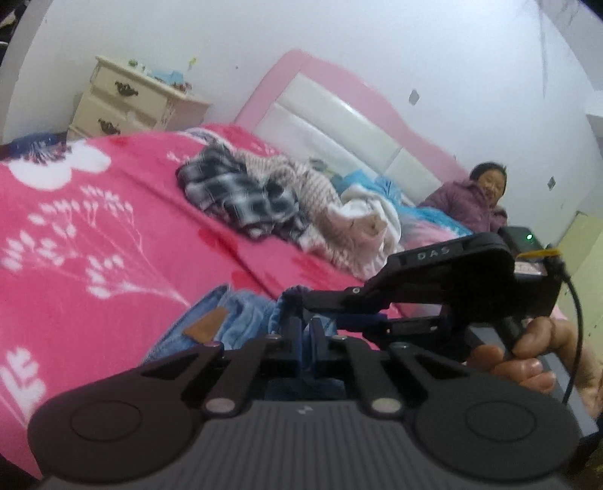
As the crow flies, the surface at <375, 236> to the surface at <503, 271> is 18.2 in.
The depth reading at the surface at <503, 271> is 5.2 in.
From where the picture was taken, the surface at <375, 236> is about 23.2 in away.
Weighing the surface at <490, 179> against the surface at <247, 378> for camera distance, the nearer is the surface at <247, 378>.
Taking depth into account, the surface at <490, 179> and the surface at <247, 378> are 55.6 in apart.
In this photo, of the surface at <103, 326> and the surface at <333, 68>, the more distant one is the surface at <333, 68>.
